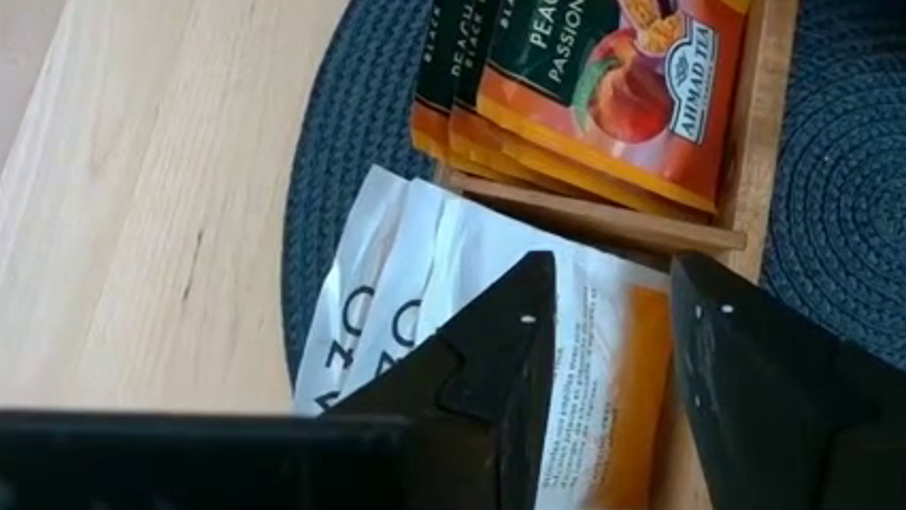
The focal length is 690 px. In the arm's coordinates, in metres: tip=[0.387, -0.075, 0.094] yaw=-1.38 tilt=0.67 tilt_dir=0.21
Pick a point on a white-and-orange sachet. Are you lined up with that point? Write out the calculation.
White-and-orange sachet: pixel (581, 413)
Where the gripper would land, going straight down: (583, 318)
Error right in the image ≈ -0.001 m
Error up in the image ≈ -0.020 m
Image right, in the arm's axes = (cos(yaw), sin(yaw)) = (cos(-1.38), sin(-1.38)) = (0.190, -0.982)
Image up, in the arm's axes = (-sin(yaw), cos(yaw)) = (0.982, 0.190)
Move = error right × image right + error up × image up = -0.001 × (0.190, -0.982) + (-0.020) × (0.982, 0.190) = (-0.020, -0.003) m
Goal = tip + move = (0.387, -0.075) + (-0.020, -0.003) = (0.367, -0.078) m
Distance to move = √((-0.020)² + (-0.003)²) = 0.02022 m
Lined up (within 0.02 m)? 0.02022 ≥ 0.02, so no
